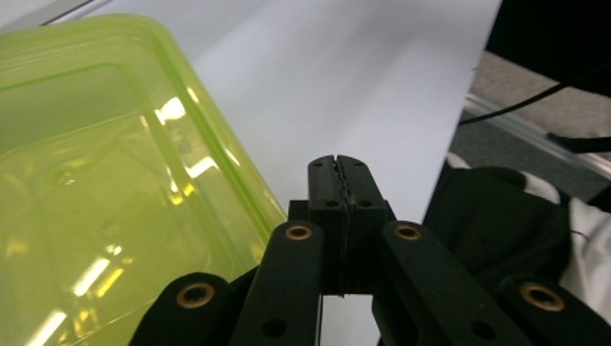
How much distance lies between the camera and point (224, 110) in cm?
18.6

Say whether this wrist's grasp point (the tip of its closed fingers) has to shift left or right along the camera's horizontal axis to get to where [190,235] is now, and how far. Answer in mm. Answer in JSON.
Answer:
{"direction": "left", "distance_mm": 63}

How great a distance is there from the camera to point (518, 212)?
0.22m

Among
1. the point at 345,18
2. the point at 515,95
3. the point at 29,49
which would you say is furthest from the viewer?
the point at 515,95

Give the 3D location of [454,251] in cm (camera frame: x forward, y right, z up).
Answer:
(20.6, 9.9, -5.2)

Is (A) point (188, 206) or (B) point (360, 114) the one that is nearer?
(A) point (188, 206)

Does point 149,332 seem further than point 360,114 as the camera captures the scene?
No

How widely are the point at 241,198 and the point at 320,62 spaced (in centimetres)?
11.6

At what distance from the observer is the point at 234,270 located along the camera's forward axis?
0.459 feet

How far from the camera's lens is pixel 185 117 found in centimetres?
17.9

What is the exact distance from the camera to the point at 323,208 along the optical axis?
0.08 metres

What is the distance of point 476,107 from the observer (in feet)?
3.68

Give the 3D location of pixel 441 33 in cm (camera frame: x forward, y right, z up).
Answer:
(25.9, 11.3, 11.6)

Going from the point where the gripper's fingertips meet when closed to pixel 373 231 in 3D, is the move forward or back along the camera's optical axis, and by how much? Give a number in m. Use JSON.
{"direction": "back", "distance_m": 0.034}

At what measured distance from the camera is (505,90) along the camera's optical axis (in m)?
1.19

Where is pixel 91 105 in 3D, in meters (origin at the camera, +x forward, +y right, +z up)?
(0.174, -0.120, 0.038)

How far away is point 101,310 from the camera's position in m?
0.12

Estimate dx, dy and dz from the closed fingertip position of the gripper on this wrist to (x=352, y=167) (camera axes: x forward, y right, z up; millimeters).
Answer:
(-14, 5, 9)

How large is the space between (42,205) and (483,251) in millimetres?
251

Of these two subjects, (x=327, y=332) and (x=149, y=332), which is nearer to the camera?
(x=149, y=332)

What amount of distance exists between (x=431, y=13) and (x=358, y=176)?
24.5 cm

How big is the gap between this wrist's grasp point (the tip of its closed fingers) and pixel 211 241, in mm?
67

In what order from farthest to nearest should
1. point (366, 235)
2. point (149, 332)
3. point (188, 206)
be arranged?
point (188, 206) > point (366, 235) > point (149, 332)

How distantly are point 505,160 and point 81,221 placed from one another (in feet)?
3.97

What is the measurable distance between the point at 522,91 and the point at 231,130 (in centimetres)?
138.2

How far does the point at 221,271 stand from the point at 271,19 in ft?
0.62

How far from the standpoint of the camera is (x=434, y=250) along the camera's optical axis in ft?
0.22
